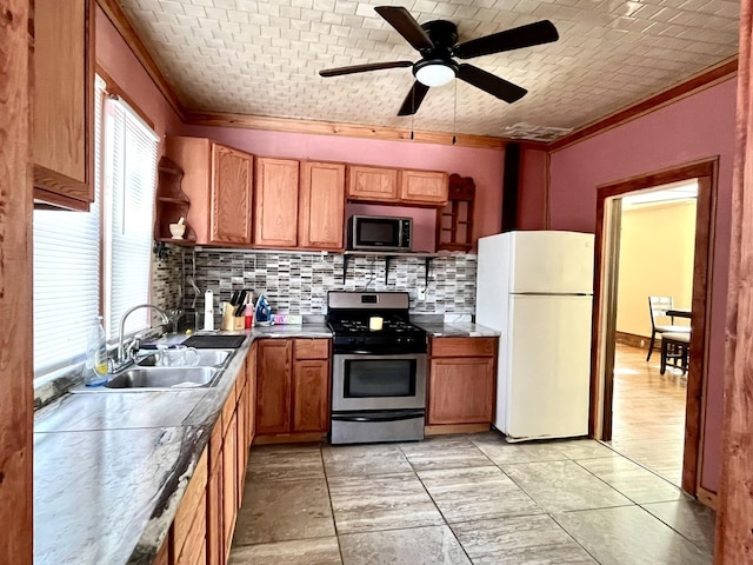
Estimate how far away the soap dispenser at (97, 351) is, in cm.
182.9
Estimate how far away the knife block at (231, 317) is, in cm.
326.9
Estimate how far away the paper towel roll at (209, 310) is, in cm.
322.5
